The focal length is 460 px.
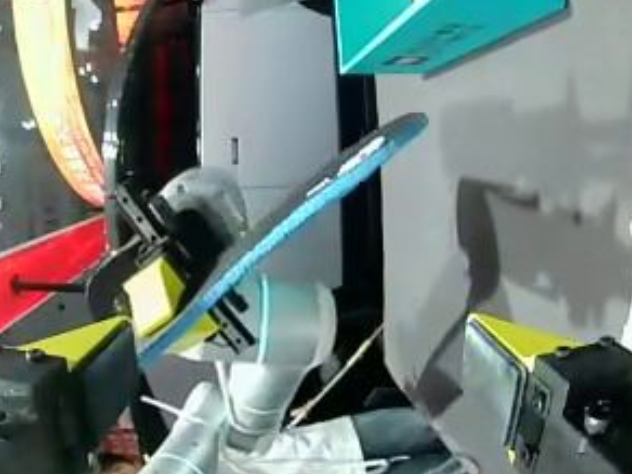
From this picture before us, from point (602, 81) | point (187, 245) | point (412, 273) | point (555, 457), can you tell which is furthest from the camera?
point (412, 273)

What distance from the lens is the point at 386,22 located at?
2.189ft

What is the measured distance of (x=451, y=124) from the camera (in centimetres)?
63.1

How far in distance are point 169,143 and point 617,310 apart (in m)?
2.591

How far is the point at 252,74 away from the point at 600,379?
103.25 inches

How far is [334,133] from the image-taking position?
8.710ft

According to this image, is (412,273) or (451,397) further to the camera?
(412,273)

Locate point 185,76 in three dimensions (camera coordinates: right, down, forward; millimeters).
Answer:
(-777, -934, 2517)

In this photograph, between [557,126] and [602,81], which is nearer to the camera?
[602,81]

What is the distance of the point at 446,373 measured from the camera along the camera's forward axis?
2.339 ft

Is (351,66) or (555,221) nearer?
(555,221)

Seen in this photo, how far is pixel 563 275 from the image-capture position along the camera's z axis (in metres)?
0.413

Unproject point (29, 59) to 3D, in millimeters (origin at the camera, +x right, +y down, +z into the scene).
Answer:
(-4408, -2562, 5640)

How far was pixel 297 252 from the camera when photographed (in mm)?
2703

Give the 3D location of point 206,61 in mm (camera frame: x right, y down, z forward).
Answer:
(-622, -984, 2414)

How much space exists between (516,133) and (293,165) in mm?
2195

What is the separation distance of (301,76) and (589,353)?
2653mm

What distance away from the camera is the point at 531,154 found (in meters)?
0.448

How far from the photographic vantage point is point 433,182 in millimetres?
717

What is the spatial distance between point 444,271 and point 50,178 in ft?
24.707

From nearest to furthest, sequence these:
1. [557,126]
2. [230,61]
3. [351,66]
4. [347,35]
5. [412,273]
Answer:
[557,126] → [351,66] → [347,35] → [412,273] → [230,61]

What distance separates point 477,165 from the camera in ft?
1.877

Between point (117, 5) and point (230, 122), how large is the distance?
17.351 ft
